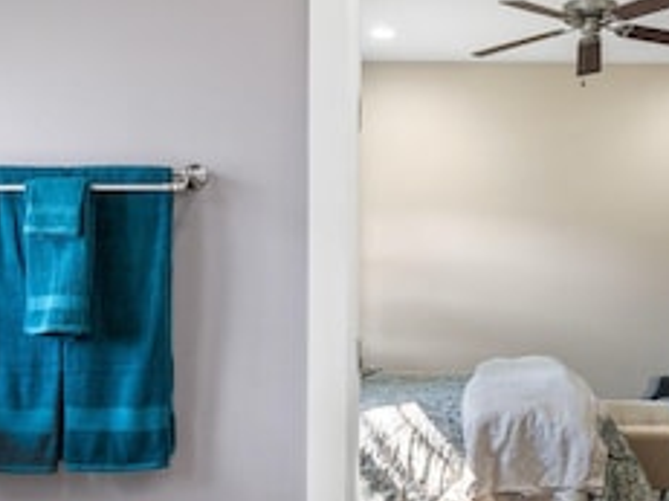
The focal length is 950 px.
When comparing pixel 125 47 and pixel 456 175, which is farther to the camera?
pixel 456 175

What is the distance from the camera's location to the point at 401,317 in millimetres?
6752

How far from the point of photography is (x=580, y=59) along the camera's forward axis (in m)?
4.72

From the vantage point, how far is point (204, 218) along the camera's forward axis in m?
2.30

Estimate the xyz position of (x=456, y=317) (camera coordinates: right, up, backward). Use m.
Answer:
(0.88, -0.48, -6.68)

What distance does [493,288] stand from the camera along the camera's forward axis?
6671 millimetres

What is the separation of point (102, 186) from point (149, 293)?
259mm

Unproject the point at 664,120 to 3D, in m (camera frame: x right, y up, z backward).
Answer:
(2.35, 0.93, -6.57)

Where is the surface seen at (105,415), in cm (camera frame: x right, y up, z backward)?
(-51, -38, -227)

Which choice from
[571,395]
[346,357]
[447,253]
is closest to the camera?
[346,357]

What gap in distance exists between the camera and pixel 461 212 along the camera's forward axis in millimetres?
6770

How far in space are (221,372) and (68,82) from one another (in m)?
0.76

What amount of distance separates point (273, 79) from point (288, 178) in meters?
0.23

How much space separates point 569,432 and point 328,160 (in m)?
1.76

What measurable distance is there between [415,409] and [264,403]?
5.47ft

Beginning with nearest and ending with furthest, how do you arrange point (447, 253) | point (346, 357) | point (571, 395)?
point (346, 357) < point (571, 395) < point (447, 253)

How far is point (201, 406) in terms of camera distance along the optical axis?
89.7 inches

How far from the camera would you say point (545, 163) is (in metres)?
6.71

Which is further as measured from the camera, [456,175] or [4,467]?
[456,175]

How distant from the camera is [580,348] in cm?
651

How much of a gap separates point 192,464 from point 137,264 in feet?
1.57

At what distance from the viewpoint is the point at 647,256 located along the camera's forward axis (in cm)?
650

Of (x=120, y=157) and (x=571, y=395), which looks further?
(x=571, y=395)
